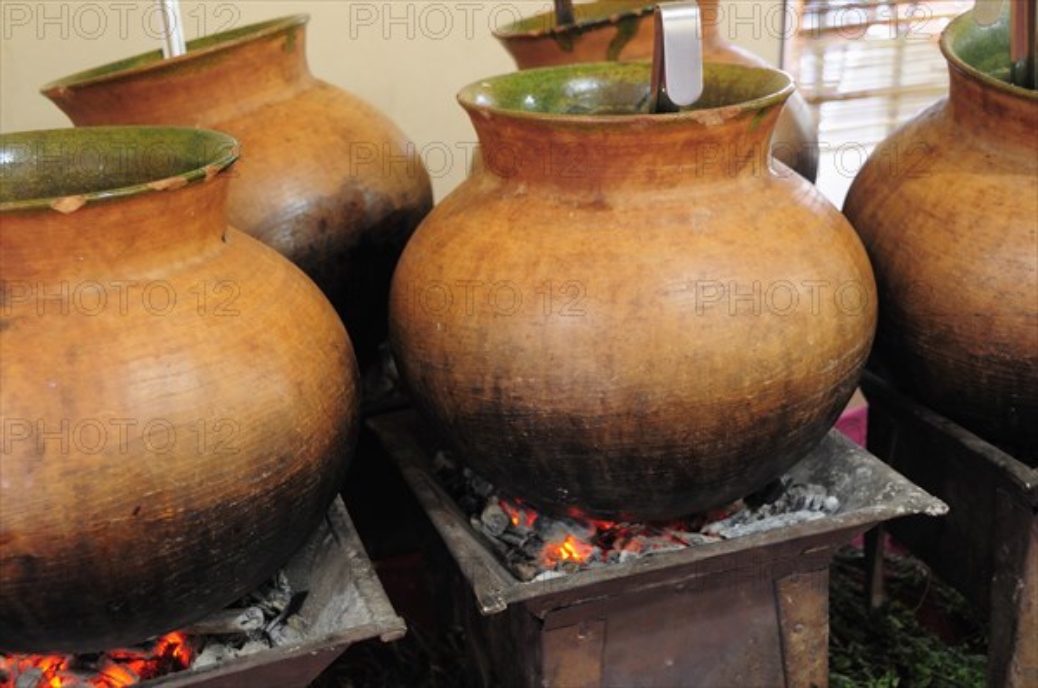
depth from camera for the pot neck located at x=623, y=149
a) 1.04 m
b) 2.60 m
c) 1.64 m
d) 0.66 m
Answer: c)
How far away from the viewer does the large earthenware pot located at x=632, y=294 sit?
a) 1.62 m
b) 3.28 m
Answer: a)
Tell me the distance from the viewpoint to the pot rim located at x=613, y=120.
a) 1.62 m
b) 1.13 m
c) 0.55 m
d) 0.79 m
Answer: a)
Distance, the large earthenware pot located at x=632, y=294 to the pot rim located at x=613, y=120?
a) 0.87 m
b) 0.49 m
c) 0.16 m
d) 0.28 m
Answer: c)
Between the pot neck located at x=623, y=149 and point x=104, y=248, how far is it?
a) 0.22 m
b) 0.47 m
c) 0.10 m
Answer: b)
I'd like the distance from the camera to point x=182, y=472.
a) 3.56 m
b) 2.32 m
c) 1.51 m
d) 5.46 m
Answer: c)
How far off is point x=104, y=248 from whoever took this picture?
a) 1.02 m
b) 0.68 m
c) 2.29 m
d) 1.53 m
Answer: d)
